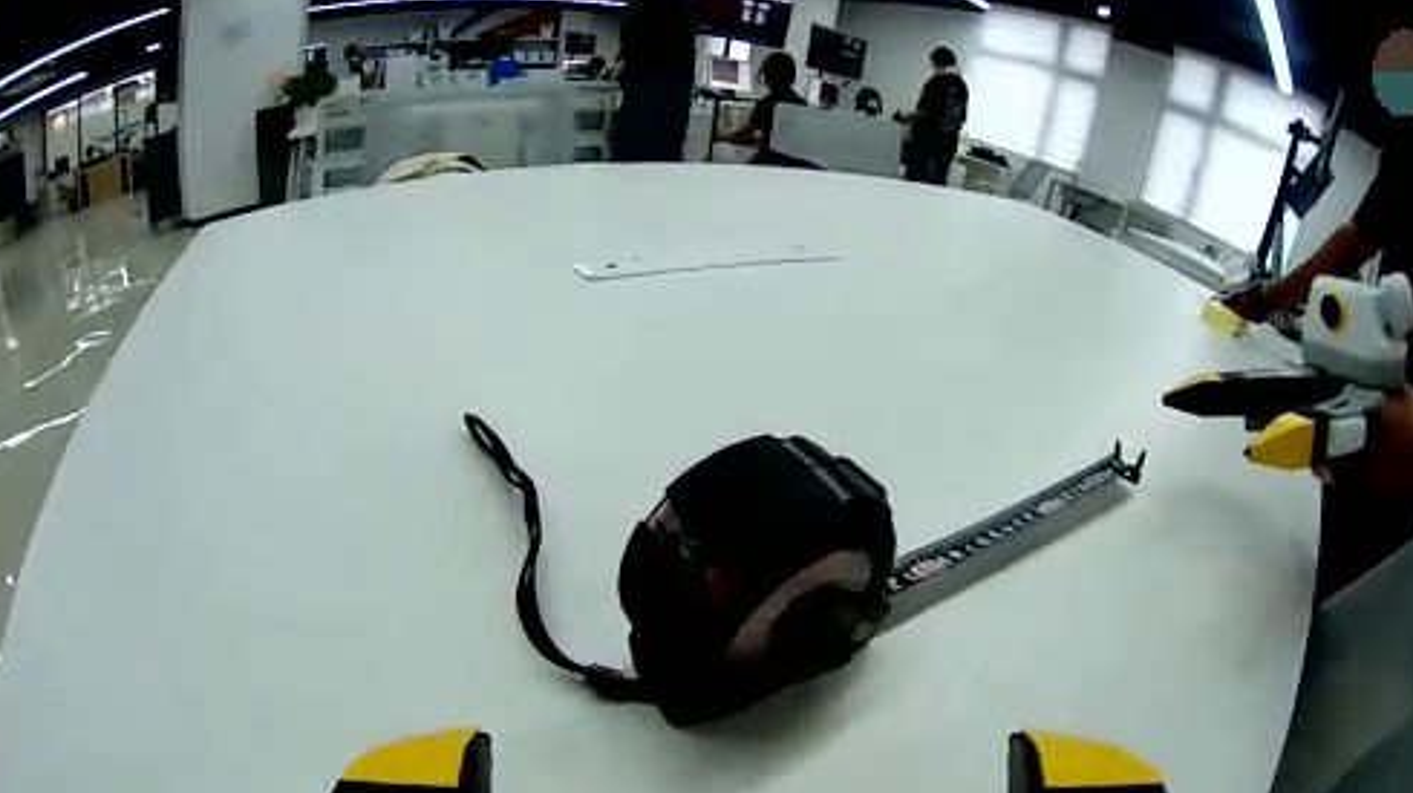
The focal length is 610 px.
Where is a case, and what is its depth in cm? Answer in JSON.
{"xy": [756, 569], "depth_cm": 15.2}
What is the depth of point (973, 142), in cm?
564.1
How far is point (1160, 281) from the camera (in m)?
1.226
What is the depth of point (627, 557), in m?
0.170
